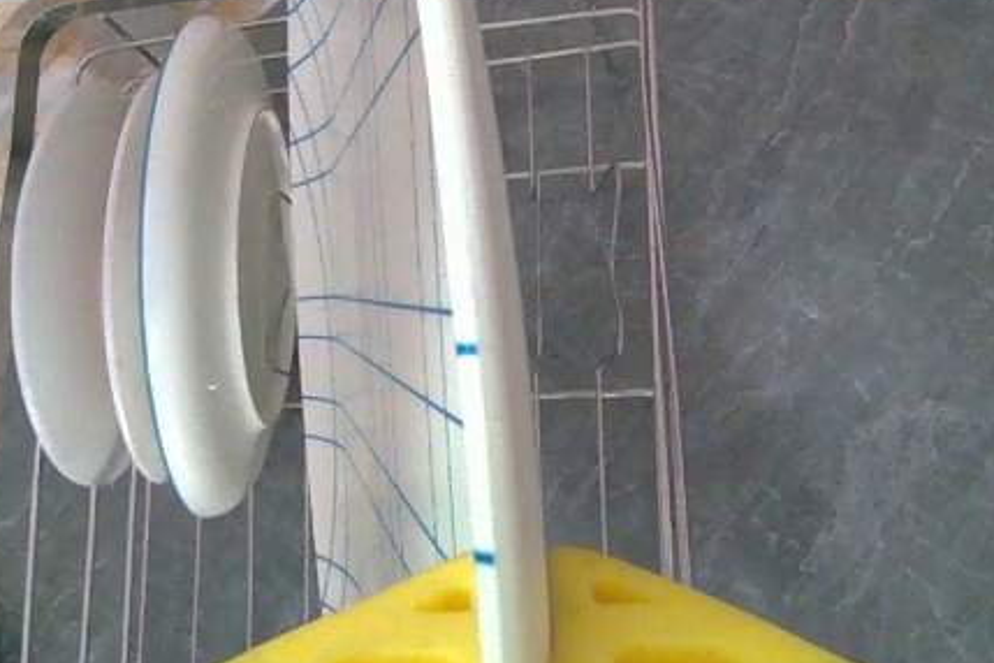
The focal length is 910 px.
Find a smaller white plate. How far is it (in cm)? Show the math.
Location: (121, 226)
Edges: (129, 115), (135, 462)
Span in the image = sqrt((135 - 129)**2 + (462 - 115)**2) = 347 px
Real span ~ 12.8 cm
Depth = focal length * real span / span in the image = 910 * 12.8 / 347 = 33.6 cm
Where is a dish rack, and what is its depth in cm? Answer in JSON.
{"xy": [117, 596], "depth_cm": 49.1}
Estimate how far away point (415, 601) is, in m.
0.078
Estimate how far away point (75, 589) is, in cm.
49.8
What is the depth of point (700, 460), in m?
0.426
